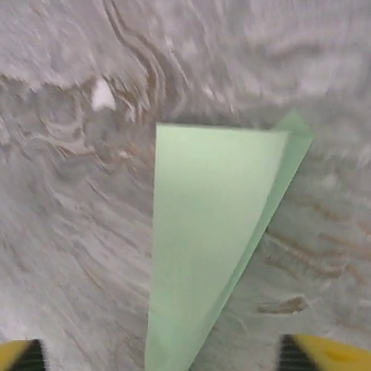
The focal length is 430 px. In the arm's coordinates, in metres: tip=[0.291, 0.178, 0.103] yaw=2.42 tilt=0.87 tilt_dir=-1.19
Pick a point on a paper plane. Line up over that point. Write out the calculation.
Paper plane: at (211, 227)
Going straight down, the gripper lands at: (344, 273)
Error right in the picture: about -0.061 m
Error up in the picture: about 0.010 m
Picture right, in the arm's axes = (cos(yaw), sin(yaw)) = (cos(2.42), sin(2.42)) = (-0.751, 0.661)
Picture up, in the arm's axes = (-sin(yaw), cos(yaw)) = (-0.661, -0.751)
Move = error right * picture right + error up * picture up = -0.061 * (-0.751, 0.661) + 0.010 * (-0.661, -0.751) = (0.039, -0.048) m
Goal = tip + move = (0.291, 0.178) + (0.039, -0.048) = (0.330, 0.130) m
Distance to move = sqrt(0.039^2 + (-0.048)^2) = 0.062 m
Lined up already (within 0.02 m)? 0.062 >= 0.02, so no
